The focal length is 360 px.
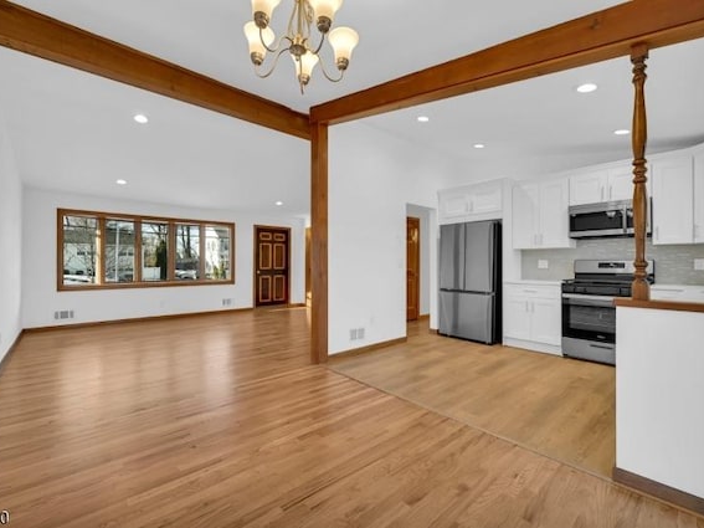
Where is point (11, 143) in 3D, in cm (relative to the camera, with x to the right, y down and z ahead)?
(-439, -155, 451)

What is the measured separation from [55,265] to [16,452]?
18.1ft

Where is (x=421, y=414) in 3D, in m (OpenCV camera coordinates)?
(0.55, 1.19, 2.91)

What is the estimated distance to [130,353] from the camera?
4751mm

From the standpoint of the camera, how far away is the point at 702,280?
4.40 meters

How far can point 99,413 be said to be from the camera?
9.28 ft

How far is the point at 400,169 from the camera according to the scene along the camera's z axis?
5355mm

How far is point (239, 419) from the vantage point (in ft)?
9.04

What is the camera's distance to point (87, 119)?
4163mm

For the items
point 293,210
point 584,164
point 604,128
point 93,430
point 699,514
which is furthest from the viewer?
point 293,210

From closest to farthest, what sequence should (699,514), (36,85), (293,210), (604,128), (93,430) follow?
(699,514) → (93,430) → (36,85) → (604,128) → (293,210)

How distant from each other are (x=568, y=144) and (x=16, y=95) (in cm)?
661

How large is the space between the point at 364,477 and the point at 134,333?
5.57 meters

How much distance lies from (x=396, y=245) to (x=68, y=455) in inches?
164

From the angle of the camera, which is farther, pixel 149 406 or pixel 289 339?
pixel 289 339

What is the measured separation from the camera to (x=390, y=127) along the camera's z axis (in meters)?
4.88

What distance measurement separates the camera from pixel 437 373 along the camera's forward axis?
3.96m

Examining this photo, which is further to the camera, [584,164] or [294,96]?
[584,164]

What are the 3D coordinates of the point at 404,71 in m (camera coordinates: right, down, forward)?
(0.46, -1.74, 3.30)

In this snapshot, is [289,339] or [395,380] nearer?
[395,380]

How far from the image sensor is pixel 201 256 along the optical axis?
8.50 metres

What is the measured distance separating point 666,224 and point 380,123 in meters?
3.57

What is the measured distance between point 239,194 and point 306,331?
320 cm
